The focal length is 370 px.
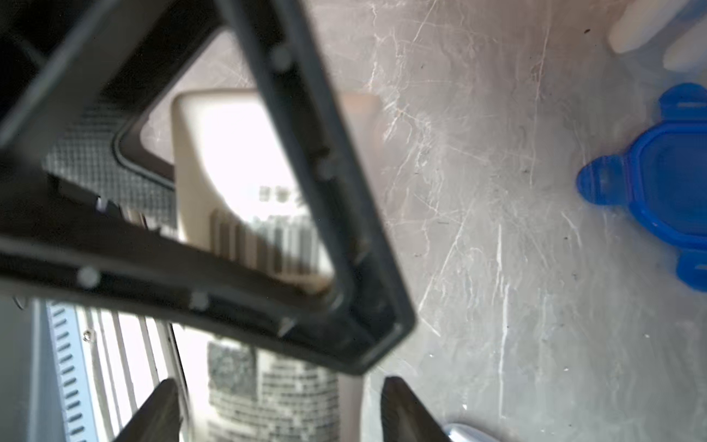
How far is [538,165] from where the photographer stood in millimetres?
309

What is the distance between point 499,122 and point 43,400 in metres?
0.503

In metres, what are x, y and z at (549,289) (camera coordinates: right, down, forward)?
(0.133, 0.043, 0.298)

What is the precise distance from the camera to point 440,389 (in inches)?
11.73

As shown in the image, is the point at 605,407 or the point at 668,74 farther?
the point at 668,74

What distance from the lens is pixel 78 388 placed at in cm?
33.8

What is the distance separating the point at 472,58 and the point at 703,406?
26.0 cm

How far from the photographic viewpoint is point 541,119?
31.3 cm

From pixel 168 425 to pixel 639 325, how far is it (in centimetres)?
30.5

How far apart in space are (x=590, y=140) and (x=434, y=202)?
116 millimetres

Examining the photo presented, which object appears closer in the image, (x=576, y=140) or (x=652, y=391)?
(x=652, y=391)

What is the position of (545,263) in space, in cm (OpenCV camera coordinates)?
(13.2, 2.7, 30.0)

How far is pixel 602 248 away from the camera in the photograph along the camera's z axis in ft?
0.975

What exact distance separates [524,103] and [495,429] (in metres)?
0.225

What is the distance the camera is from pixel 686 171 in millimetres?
290

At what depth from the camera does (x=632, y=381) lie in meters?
0.286

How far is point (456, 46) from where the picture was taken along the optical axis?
0.330m

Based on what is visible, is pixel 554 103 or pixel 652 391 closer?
pixel 652 391

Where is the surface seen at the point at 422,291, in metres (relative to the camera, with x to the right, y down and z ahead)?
(0.049, 0.050, 0.308)

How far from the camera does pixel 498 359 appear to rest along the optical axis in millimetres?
296

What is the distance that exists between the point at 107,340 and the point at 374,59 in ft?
1.208
